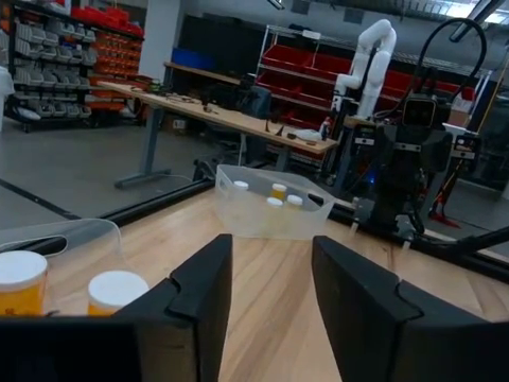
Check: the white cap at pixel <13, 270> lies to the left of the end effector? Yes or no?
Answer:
Yes.
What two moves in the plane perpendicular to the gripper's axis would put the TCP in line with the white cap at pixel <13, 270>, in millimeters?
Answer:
left: 183, then down: 84
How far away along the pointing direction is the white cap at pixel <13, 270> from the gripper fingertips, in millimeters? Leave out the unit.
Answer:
121
